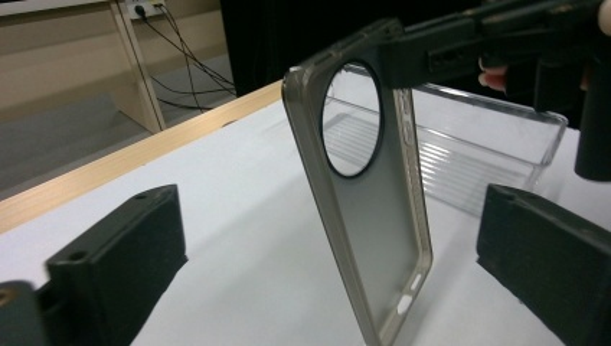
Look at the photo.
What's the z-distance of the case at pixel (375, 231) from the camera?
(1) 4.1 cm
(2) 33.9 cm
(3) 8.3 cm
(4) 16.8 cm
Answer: 4
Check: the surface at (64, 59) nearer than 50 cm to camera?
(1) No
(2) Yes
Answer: 1
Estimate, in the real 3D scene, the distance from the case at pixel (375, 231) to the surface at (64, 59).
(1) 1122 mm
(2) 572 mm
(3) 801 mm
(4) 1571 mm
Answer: 4
